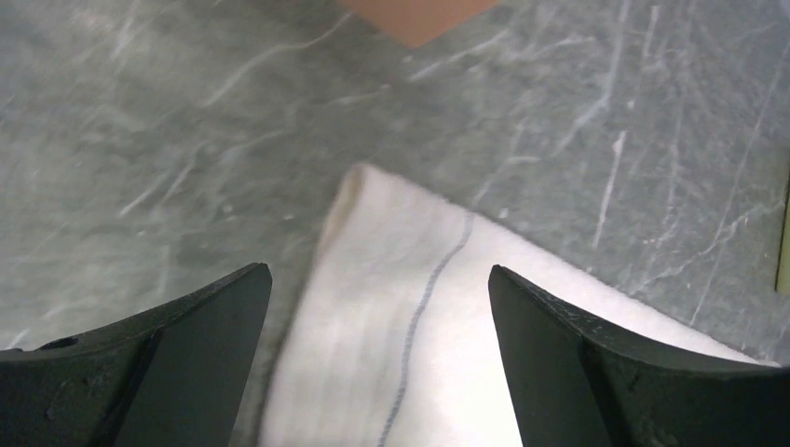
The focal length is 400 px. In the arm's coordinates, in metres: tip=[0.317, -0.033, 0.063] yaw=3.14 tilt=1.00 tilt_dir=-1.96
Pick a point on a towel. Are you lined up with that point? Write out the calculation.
Towel: pixel (388, 379)
Spot straight below the gripper: (325, 261)
Offset right in the picture: about 0.037 m
Offset up in the picture: about -0.065 m
Picture right, in the arm's axes = (cos(yaw), sin(yaw)) = (cos(3.14), sin(3.14)) = (-1.000, 0.002)
Picture up, in the arm's axes = (-sin(yaw), cos(yaw)) = (-0.002, -1.000)
Move = offset right * picture right + offset up * picture up = 0.037 * (-1.000, 0.002) + (-0.065) * (-0.002, -1.000) = (-0.037, 0.065) m
New position = tip + move = (0.317, -0.033) + (-0.037, 0.065) = (0.280, 0.032) m
Length of the move = sqrt((-0.037)^2 + 0.065^2) = 0.075 m
Lined up (within 0.02 m)? 0.075 >= 0.02, so no
